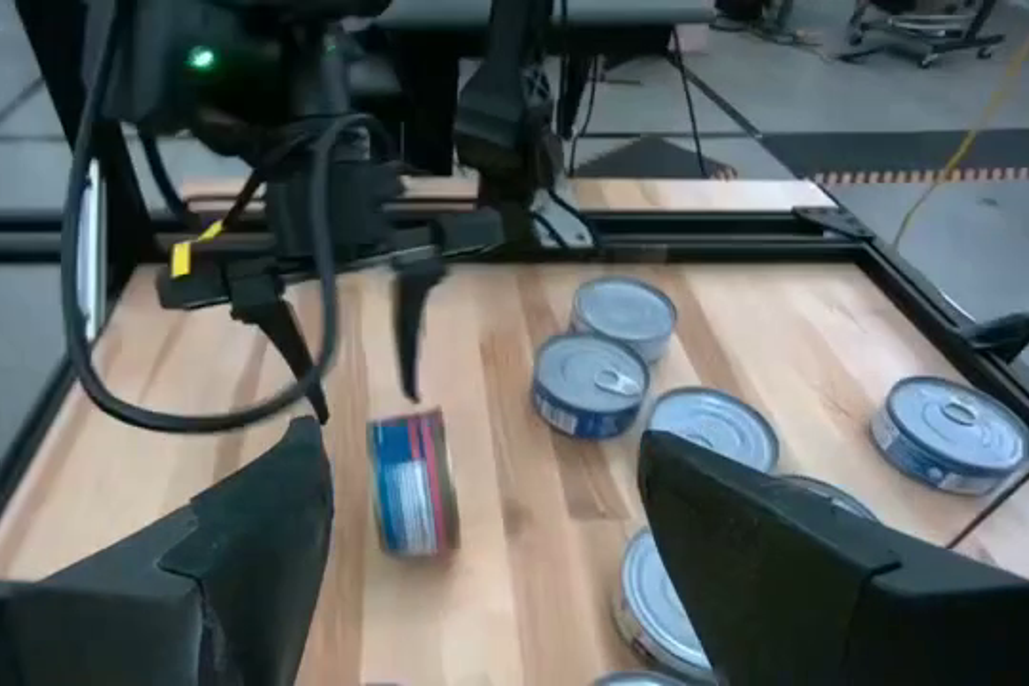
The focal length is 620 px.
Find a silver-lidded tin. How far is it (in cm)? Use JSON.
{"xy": [949, 437], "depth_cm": 42.2}
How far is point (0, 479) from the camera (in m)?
0.410
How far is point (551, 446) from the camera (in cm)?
44.6
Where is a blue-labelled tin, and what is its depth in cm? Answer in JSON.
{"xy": [589, 374], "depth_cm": 45.9}
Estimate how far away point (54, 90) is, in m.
0.481
